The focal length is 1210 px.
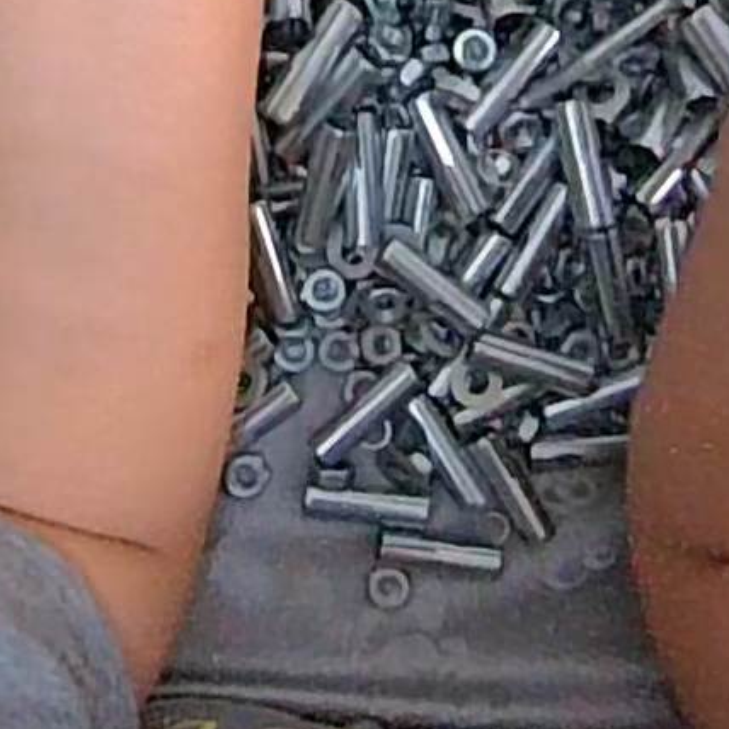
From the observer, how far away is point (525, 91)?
0.358 m

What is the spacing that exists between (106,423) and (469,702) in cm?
16.5

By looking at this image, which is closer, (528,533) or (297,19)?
(297,19)

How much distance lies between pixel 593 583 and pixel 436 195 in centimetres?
13.4

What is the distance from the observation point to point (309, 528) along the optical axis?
0.382 meters

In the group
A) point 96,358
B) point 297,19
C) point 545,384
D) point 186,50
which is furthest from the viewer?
point 545,384

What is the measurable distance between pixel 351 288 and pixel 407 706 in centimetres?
13.0

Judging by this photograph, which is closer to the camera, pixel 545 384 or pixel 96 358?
pixel 96 358

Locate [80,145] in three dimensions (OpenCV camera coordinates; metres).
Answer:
(-0.055, -0.042, 0.233)

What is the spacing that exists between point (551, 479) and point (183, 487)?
13.7cm

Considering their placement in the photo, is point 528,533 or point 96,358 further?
point 528,533

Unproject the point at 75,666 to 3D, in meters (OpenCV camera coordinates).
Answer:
(-0.065, 0.068, 0.277)

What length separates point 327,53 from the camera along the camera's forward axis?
13.37 inches

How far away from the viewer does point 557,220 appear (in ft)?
1.207

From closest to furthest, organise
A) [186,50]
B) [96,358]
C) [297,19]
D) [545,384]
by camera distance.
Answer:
[186,50], [96,358], [297,19], [545,384]

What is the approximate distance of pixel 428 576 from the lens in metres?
0.387

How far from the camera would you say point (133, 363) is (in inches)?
10.68

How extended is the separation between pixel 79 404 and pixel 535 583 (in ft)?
0.577

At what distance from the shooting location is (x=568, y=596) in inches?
15.28

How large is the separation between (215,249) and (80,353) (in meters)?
0.037

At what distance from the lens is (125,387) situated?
10.80 inches

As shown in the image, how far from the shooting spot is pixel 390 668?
382 millimetres

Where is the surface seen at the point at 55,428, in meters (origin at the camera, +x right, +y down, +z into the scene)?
(-0.070, 0.014, 0.276)
